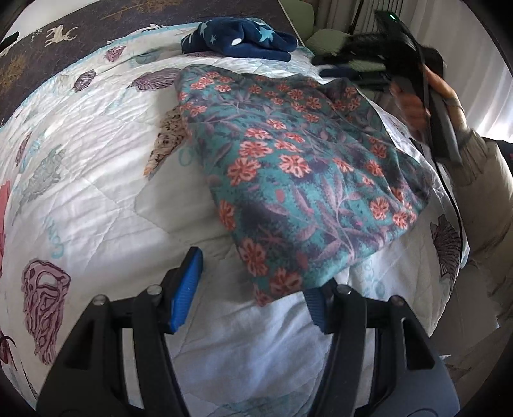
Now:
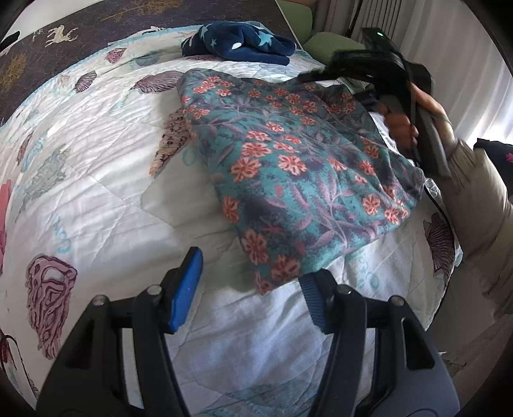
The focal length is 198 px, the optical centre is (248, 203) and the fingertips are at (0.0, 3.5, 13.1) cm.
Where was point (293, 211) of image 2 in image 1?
[295, 218]
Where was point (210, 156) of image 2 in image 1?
[206, 156]
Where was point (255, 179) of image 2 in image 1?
[253, 182]
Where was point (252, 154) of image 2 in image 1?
[251, 154]
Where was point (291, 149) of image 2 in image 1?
[294, 148]
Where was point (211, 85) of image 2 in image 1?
[210, 81]
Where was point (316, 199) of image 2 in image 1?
[321, 204]
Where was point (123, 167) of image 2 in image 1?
[117, 168]
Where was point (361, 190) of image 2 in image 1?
[368, 193]
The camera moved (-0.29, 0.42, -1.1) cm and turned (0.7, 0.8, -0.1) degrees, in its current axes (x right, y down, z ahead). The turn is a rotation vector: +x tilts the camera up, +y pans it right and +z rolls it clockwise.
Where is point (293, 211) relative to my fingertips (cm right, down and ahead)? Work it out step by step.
In image 1: (295, 218)
Lens distortion: small
Without the rotation = (295, 218) rotated by (-0.7, -0.8, 0.1) degrees = (292, 220)
Parallax in y = 220 − 211 = 9 px, too small to triangulate
Depth by eye ≈ 10.9 cm
Right of the camera = (x − centre x) × depth / focal length = (293 − 248) × 10.9 / 198 = 2.5 cm
Down from the camera = (y − centre y) × depth / focal length = (211 − 203) × 10.9 / 198 = 0.4 cm
From the fingertips = (right, down, depth) − fingertips = (2.5, 0.4, 10.9) − (0.0, 3.5, 13.1) = (2.5, -3.1, -2.2) cm
Between the fingers? no
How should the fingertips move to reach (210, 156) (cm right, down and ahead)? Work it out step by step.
In image 1: (206, 156)
Lens distortion: small
Without the rotation = (206, 156) rotated by (-0.7, -0.8, 0.1) degrees = (203, 158)
Parallax in x = 203 − 210 = -7 px, too small to triangulate
Depth by eye ≈ 15.3 cm
Right of the camera = (x − centre x) × depth / focal length = (210 − 248) × 15.3 / 198 = -2.9 cm
Down from the camera = (y − centre y) × depth / focal length = (156 − 203) × 15.3 / 198 = -3.6 cm
From the fingertips = (right, down, depth) − fingertips = (-2.9, -3.6, 15.3) − (0.0, 3.5, 13.1) = (-2.9, -7.1, 2.2) cm
Between the fingers? no
